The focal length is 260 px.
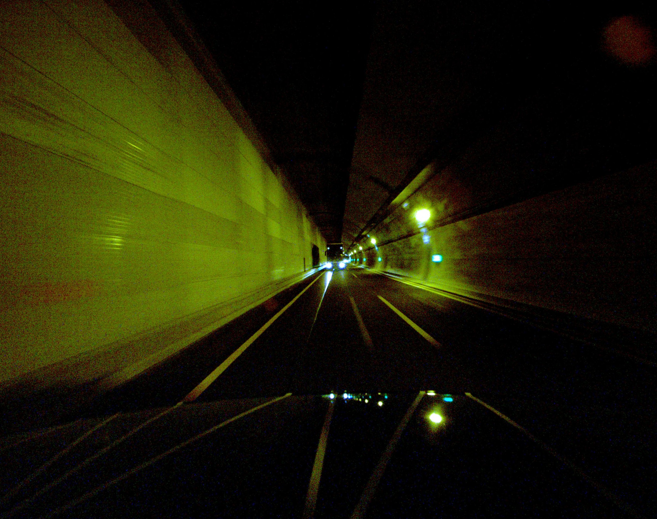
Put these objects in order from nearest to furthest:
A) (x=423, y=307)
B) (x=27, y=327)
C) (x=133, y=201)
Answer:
(x=27, y=327)
(x=133, y=201)
(x=423, y=307)

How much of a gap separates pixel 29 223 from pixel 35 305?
3.35 feet

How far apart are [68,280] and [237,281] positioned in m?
6.02

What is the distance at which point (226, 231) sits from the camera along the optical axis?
904cm

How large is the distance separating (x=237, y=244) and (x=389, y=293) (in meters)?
6.87

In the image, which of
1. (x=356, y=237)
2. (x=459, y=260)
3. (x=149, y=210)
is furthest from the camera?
(x=356, y=237)

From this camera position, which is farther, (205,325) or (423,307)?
(423,307)

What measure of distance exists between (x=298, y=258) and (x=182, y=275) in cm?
1815

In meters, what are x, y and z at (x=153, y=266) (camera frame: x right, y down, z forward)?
(-3.55, 0.14, 5.39)

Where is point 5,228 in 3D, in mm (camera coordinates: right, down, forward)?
(-3669, -353, 3068)

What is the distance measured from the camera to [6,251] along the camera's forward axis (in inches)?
120

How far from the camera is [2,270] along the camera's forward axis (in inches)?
119

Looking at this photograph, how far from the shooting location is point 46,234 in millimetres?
3489

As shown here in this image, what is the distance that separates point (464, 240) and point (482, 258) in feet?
5.19

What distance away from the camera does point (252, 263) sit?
37.6 ft

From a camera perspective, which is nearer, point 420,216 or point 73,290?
point 73,290

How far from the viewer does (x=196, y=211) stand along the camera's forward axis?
23.5 feet

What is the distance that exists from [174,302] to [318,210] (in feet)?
96.6

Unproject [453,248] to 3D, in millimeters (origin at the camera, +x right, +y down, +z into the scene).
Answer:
(6098, -546, 12336)

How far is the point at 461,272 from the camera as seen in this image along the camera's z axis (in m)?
11.4

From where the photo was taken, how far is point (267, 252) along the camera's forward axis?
1401 cm

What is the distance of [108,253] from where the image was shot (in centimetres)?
437

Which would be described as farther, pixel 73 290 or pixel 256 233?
pixel 256 233
